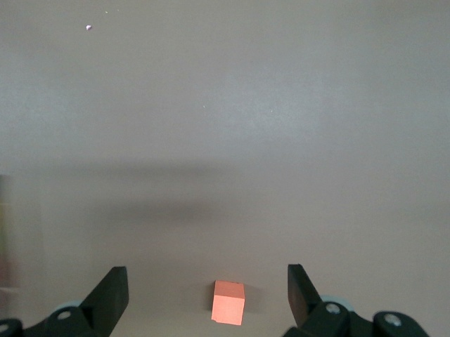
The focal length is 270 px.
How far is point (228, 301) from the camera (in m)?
0.55
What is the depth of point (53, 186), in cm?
56.7
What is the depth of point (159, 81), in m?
0.54
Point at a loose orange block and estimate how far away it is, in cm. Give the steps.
Location: (228, 302)
Endpoints: (212, 301), (244, 304)
Apparent size = sqrt((244 - 212)^2 + (304 - 301)^2) = 32 px
Real size: about 6.4 cm
Distance from the camera = focal length * real size / apparent size = 270 * 6.4 / 32 = 54.0 cm
